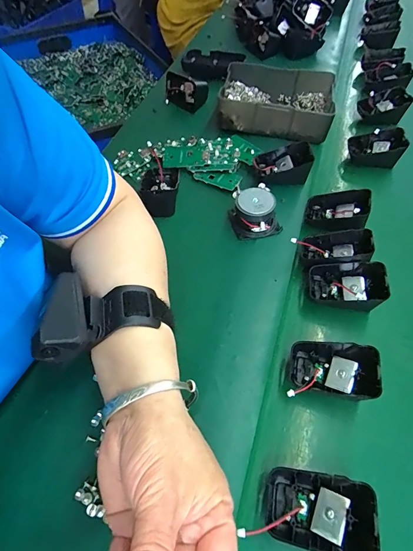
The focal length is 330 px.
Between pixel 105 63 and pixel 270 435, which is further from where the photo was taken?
pixel 105 63

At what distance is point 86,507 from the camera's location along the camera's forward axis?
240 mm

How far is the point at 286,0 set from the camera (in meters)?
0.624

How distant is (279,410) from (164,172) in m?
0.313

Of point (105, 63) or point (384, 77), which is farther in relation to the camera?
point (105, 63)

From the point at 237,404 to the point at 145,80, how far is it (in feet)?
3.397

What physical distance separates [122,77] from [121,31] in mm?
221

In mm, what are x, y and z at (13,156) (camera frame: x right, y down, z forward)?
(-125, -77, 213)

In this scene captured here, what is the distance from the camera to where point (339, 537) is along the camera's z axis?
0.220 meters

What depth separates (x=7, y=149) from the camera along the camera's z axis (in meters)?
0.208

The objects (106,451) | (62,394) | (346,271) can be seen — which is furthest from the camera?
(346,271)

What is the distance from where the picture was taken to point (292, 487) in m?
0.244

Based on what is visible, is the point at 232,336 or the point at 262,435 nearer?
the point at 262,435

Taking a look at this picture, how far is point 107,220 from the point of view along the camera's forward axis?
28.4 centimetres

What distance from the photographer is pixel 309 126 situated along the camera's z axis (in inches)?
17.71

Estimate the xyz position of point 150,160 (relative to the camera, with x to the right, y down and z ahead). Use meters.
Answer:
(-0.077, -0.157, 0.451)

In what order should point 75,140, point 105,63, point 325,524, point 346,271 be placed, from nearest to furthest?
1. point 325,524
2. point 75,140
3. point 346,271
4. point 105,63

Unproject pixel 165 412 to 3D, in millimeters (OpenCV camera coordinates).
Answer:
(-24, 81, 195)

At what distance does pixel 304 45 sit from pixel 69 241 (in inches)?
23.42

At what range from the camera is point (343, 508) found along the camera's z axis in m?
0.227

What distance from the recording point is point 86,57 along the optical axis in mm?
1067

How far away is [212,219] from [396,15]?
62.0cm

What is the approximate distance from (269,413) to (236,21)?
0.761 m
